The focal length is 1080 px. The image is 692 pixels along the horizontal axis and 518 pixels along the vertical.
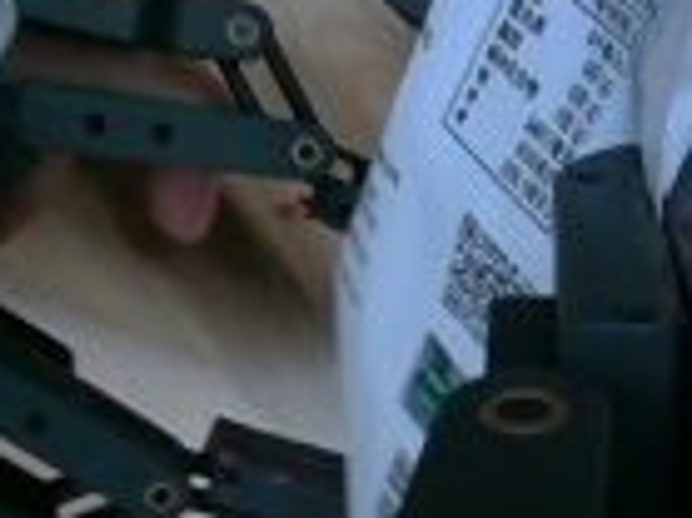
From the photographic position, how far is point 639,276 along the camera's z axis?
85mm

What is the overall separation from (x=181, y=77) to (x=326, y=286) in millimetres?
85

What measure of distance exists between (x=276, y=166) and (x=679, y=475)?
0.360ft

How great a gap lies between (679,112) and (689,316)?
31mm

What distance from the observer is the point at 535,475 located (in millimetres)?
68

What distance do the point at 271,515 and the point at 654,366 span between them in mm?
123

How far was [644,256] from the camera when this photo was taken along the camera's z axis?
0.088m

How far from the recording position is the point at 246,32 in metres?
0.178

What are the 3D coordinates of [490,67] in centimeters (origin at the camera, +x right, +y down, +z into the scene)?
(1.8, -2.4, 13.4)

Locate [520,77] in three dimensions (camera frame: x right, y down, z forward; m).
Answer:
(0.022, -0.022, 0.130)

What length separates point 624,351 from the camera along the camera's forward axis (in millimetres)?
79

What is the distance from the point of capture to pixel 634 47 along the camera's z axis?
4.54 inches

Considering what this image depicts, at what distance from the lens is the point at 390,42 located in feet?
0.857

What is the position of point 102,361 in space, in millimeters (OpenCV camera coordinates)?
(-57, 24, 279)

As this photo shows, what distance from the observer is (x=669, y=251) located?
93 millimetres

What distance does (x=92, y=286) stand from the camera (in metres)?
0.279
